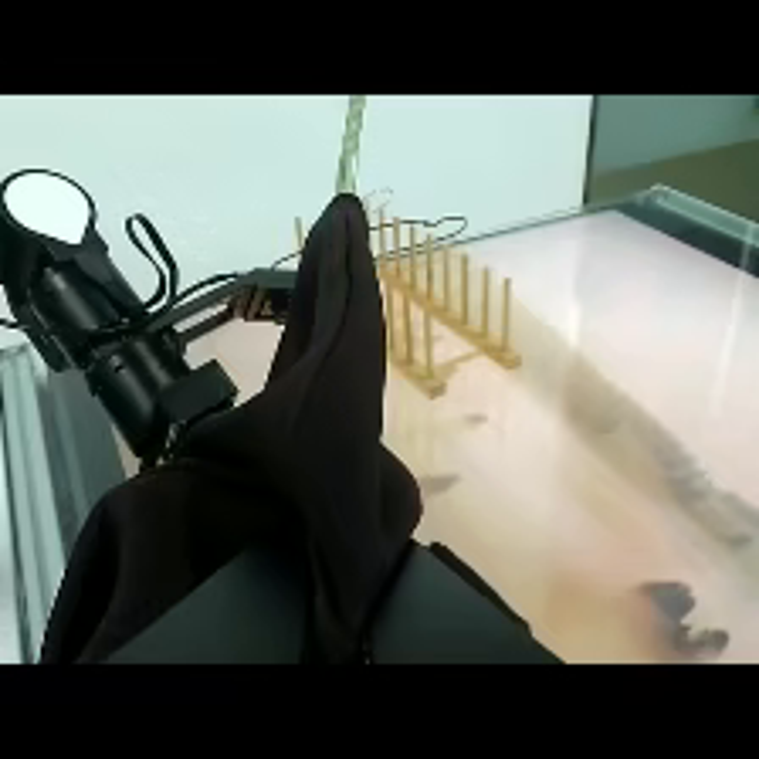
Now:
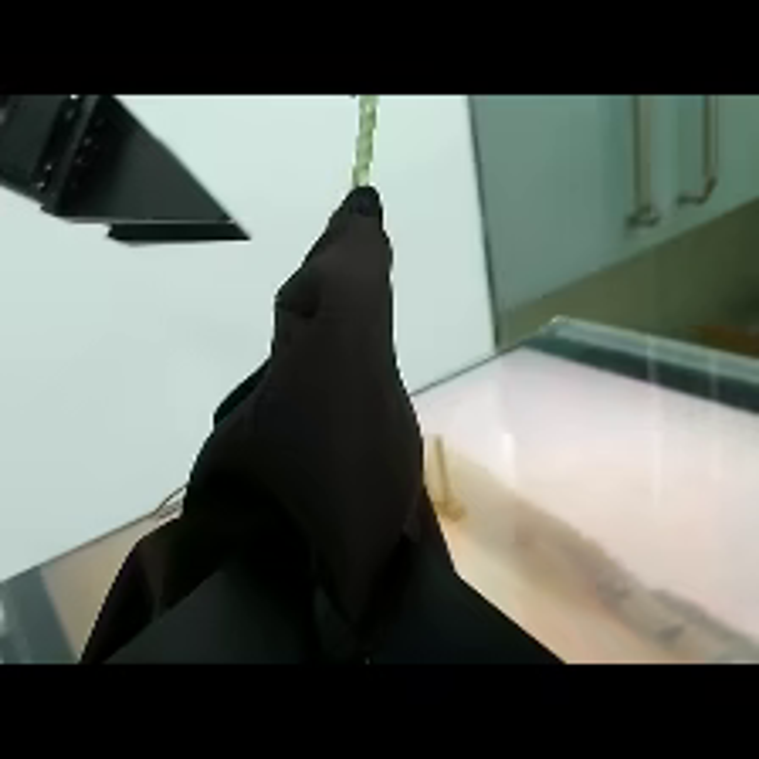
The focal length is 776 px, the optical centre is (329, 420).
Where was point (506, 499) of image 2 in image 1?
[560, 362]
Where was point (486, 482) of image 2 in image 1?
[542, 341]
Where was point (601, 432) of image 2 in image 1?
[678, 311]
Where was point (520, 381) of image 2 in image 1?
[602, 244]
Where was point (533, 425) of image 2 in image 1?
[606, 292]
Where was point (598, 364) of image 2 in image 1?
[692, 240]
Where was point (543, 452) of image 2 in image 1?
[611, 321]
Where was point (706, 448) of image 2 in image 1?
out of view
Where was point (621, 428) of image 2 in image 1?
[702, 311]
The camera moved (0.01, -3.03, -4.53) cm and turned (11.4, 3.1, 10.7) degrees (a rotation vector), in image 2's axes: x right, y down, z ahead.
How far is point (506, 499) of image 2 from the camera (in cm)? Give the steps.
Match in image 1: (560, 362)
Lens distortion: small
Corrected for the turn = (560, 362) rotated by (-11.4, -3.1, -10.7) degrees = (515, 478)
Disparity in y = 478 - 499 = -21 px
Pixels from centre = 478 - 420 = 58 px
Depth = (focal length · move down - pixels from centre · move ahead) / disparity = (776 · (-3.03) - 58 · (-4.53)) / (-21) = (-2351.28 - (-262.74)) / (-21) = -2088.54 / (-21) = 99.5 cm
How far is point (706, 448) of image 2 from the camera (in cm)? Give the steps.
Match in image 1: out of view, so can't triangulate
Depth ≈ 101.5 cm
